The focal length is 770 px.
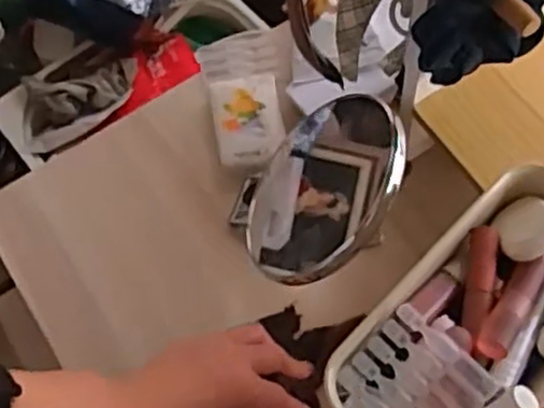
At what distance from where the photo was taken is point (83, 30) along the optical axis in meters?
0.875

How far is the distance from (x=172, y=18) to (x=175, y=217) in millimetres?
354

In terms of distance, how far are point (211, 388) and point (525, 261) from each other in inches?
8.04

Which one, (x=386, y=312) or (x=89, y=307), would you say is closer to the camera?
(x=386, y=312)

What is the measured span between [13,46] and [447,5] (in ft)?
1.980

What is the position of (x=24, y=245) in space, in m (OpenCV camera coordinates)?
(-0.200, 0.033, 0.636)

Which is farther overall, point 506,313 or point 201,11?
point 201,11

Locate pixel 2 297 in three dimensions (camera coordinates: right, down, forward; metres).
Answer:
(-0.241, 0.083, 0.708)

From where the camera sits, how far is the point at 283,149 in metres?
0.617

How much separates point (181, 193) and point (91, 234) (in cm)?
7.9

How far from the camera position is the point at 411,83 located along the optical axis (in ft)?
1.797

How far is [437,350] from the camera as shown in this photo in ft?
1.409

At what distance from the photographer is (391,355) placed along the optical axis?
43.3cm

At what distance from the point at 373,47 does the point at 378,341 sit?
11.24 inches

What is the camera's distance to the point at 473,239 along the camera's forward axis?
46.4 centimetres

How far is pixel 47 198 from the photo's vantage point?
641 mm

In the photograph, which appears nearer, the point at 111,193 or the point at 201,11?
the point at 111,193

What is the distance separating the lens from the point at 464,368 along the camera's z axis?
42.3 centimetres

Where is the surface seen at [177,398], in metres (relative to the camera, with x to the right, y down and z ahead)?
(-0.056, 0.117, 0.477)

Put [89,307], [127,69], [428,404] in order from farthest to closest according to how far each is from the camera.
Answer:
[127,69], [89,307], [428,404]

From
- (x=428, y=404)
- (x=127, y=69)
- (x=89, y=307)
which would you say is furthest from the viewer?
(x=127, y=69)

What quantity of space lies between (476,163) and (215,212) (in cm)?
21.5

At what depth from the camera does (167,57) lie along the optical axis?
2.938ft
